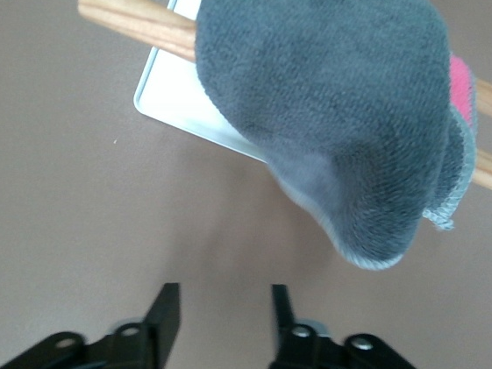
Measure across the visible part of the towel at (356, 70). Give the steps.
Real size ≈ 6.1 cm
Edges: (260, 148), (434, 8)
Size in pixels = √((434 − 260)² + (148 − 8)²) = 223 px
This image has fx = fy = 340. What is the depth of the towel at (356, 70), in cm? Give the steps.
Depth = focal length × real size ÷ size in pixels = 340 × 6.1 ÷ 223 = 9.3 cm
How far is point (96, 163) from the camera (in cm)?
24.4
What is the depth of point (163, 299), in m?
0.143
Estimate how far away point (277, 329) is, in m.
0.122
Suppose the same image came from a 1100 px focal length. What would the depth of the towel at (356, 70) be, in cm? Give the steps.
Depth = focal length × real size ÷ size in pixels = 1100 × 6.1 ÷ 223 = 30.1 cm
